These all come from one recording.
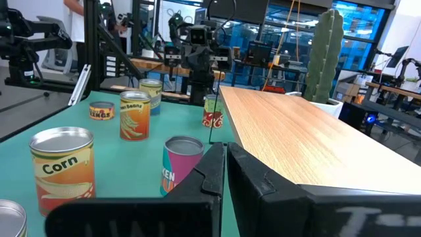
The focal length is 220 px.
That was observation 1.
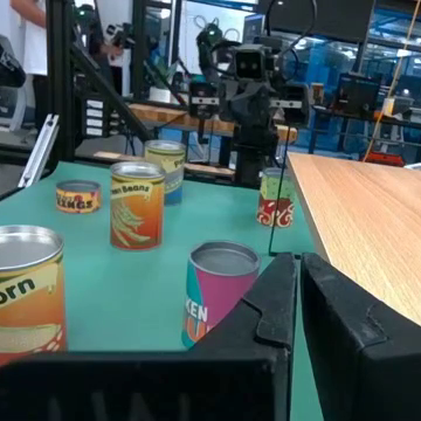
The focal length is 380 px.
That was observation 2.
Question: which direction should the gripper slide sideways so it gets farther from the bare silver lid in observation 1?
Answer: right

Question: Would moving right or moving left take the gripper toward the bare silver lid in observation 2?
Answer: left

